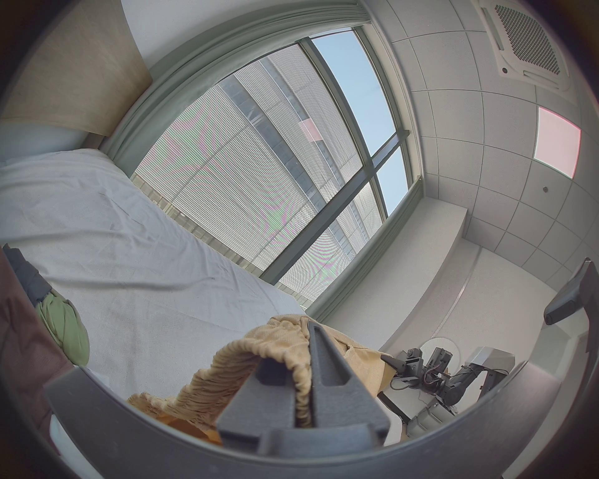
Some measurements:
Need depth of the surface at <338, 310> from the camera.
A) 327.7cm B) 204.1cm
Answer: B)
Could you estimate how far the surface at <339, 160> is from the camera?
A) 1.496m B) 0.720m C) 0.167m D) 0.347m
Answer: A)
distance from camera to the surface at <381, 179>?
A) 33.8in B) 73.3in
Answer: B)
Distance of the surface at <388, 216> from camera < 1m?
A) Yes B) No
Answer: B)
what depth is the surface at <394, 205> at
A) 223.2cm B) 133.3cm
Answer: A)
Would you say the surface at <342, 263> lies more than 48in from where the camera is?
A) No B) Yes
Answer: B)
